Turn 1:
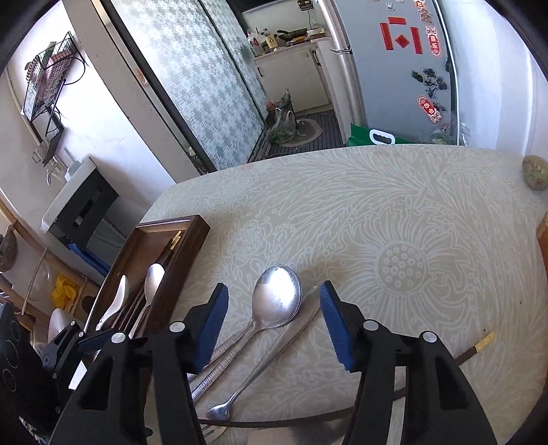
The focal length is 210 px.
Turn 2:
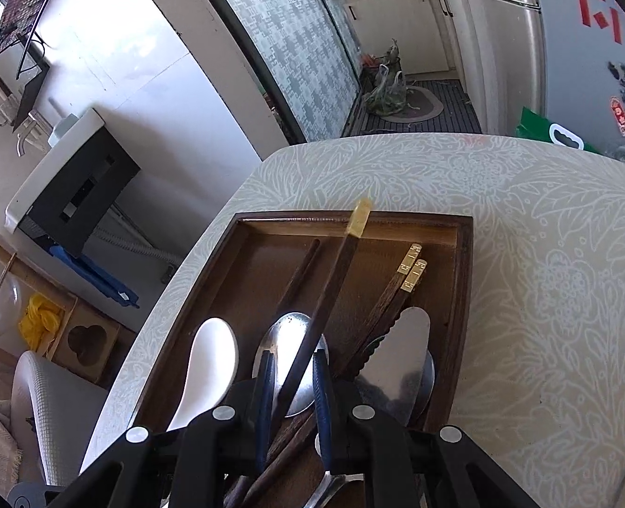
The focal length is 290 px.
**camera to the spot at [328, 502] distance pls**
Somewhere near 0.096 meters.

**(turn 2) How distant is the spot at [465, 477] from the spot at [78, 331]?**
Around 1.154 meters, point to point.

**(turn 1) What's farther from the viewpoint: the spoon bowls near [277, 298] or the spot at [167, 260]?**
The spot at [167, 260] is farther.

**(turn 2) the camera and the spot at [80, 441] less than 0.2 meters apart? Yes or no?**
no

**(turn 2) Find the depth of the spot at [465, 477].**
I'd estimate 0.047 meters.

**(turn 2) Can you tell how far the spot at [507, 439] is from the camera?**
The camera is 0.092 meters from the spot at [507, 439].

